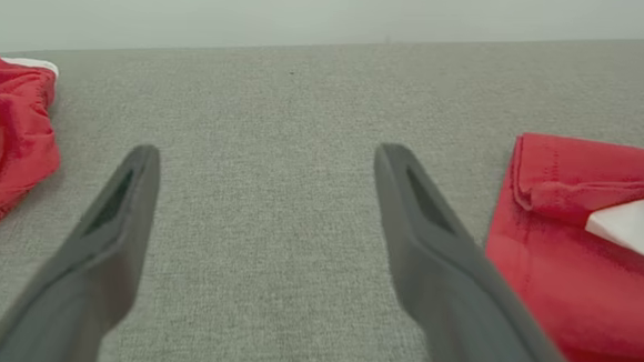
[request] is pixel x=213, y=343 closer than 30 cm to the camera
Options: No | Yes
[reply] Yes
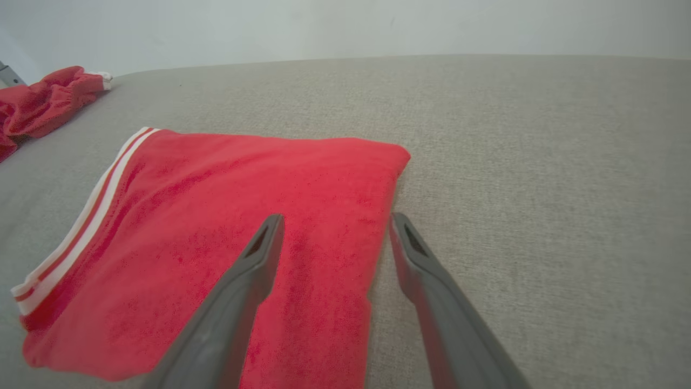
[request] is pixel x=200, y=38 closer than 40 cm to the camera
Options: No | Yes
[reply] No
